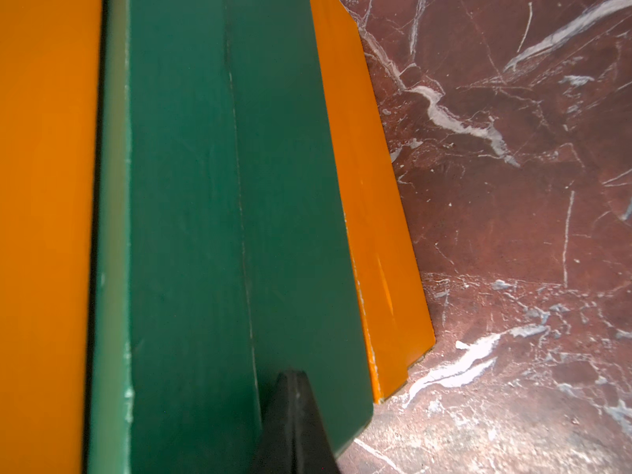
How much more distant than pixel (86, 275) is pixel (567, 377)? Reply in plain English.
132 millimeters farther.

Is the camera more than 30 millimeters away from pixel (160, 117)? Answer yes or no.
yes

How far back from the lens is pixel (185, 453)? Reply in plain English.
I'd say 64 millimeters.

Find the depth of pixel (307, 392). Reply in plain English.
Pixel (307, 392) sits about 82 millimeters away.

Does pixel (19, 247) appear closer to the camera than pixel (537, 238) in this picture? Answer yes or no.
yes

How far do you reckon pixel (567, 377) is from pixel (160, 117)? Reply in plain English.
That's roughly 272 millimeters.

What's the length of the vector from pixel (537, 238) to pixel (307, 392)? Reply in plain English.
Approximately 208 millimeters.

